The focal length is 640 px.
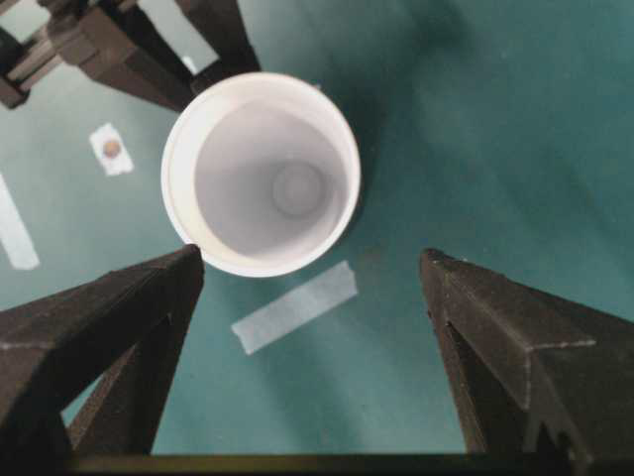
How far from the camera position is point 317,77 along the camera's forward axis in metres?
0.34

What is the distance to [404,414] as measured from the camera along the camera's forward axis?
32.1cm

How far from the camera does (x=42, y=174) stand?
370 millimetres

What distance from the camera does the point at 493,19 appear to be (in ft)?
1.05

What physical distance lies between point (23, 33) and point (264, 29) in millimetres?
147

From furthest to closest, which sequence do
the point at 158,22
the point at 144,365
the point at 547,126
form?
1. the point at 158,22
2. the point at 547,126
3. the point at 144,365

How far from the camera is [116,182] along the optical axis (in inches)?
14.17

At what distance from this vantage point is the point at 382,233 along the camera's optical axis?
327 millimetres

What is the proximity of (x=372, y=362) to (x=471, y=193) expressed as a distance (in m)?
0.10

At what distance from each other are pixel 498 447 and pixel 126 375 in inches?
2.76

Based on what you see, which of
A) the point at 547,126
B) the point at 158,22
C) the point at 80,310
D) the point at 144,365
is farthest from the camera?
the point at 158,22

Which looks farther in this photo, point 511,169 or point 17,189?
point 17,189

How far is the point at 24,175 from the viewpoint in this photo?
1.224ft

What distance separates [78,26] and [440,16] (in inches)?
7.34

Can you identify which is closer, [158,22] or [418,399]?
[418,399]

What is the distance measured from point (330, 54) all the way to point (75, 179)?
15.9 cm

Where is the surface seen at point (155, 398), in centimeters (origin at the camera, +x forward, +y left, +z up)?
(13.4, 3.3, -3.1)

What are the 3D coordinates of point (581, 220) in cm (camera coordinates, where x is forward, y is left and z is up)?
(30.7, -12.8, 1.3)

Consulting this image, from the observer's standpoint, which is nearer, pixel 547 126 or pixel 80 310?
pixel 80 310

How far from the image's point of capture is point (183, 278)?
142 millimetres

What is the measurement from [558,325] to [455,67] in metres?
0.25

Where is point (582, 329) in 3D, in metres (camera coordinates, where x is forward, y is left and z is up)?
(0.092, -0.038, -0.012)

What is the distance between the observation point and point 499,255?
1.032ft
